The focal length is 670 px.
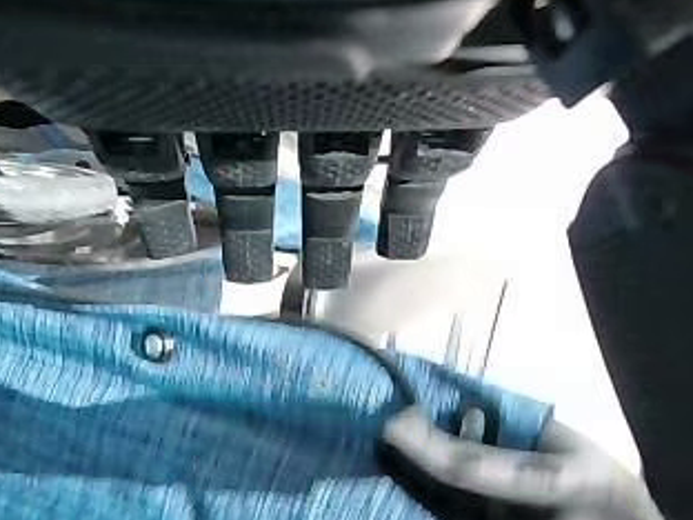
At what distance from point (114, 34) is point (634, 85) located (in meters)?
0.04

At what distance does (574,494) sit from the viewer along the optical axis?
19.0 centimetres

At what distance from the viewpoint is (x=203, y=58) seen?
0.07 m

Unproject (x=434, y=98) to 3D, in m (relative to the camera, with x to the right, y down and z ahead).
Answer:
(0.010, -0.019, 0.085)

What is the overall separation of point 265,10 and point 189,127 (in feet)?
0.11

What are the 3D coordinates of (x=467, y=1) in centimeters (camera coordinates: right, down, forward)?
(1.0, -2.0, 5.9)

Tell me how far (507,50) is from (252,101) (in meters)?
0.03

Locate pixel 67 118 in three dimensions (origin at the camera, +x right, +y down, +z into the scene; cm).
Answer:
(-3.4, -1.7, 8.3)

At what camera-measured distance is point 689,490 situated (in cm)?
8.2

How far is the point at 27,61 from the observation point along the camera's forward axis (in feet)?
0.21

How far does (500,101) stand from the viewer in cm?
8.6

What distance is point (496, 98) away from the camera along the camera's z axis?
0.282 ft

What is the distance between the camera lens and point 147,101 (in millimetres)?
77

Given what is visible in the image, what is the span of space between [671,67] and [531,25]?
12 mm

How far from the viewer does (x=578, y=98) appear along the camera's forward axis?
0.07 metres

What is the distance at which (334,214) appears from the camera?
0.547 feet

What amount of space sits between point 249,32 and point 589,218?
0.121 ft
